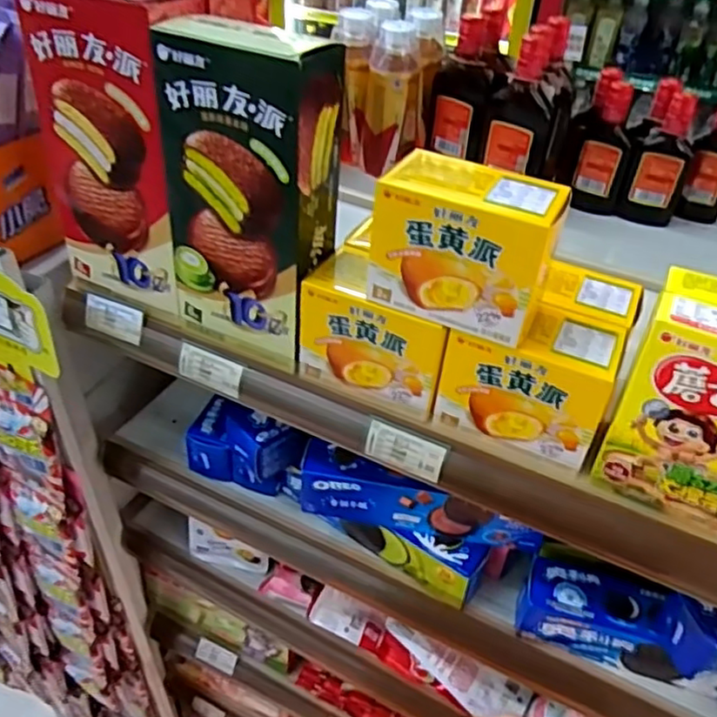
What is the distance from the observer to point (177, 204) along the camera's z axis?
1.569ft

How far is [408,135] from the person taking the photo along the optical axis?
86.9 cm

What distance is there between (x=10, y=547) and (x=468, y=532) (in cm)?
51.6

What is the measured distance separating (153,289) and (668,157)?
0.605 m

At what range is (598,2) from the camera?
1.894 metres

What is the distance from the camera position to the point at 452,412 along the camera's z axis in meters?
0.471

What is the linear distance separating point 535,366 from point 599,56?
187.4 cm

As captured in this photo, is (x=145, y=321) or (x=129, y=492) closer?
(x=145, y=321)

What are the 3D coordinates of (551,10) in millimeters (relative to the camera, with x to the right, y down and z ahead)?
(537, -969, 1817)

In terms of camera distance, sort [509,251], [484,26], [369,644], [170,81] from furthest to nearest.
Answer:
[484,26] > [369,644] > [170,81] > [509,251]

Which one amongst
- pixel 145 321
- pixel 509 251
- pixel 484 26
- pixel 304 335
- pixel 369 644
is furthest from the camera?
pixel 484 26

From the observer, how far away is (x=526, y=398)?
43.3 centimetres

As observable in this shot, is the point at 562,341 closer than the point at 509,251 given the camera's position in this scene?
No

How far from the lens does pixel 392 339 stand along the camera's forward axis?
454 millimetres

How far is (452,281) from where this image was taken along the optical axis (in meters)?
0.406

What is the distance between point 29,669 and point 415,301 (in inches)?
31.08

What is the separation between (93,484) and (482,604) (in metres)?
0.415

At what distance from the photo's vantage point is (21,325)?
1.800 feet

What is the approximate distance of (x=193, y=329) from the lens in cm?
53.5

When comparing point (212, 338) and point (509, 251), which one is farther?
point (212, 338)

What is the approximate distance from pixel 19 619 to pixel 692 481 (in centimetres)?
77.6

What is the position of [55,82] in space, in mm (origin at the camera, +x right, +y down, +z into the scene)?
(-219, -199, 472)

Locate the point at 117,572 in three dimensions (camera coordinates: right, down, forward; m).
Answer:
(-0.282, 0.250, 0.778)
